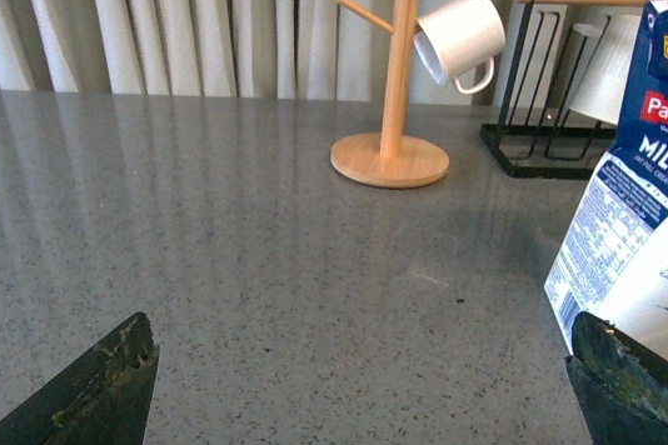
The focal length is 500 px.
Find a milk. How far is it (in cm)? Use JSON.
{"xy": [648, 181], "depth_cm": 26.3}
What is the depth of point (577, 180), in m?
0.531
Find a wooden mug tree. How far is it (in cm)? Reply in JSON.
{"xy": [397, 46], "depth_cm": 47.0}
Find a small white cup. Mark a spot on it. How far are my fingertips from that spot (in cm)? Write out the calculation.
Where the fingertips would meet: pixel (352, 320), depth ≈ 10.2 cm
Small white cup: pixel (459, 39), depth ≈ 45.3 cm
Ahead = object depth - fingertip depth = 45.3 - 10.2 = 35.1 cm
Right of the fingertips ≈ 12.8 cm
Down from the fingertips ≈ -18.2 cm
Total distance = √(ahead² + right² + down²) = √(35.1² + 12.8² + (-18.2)²) = 41.6 cm
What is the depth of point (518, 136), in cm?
62.4
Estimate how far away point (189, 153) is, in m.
0.558
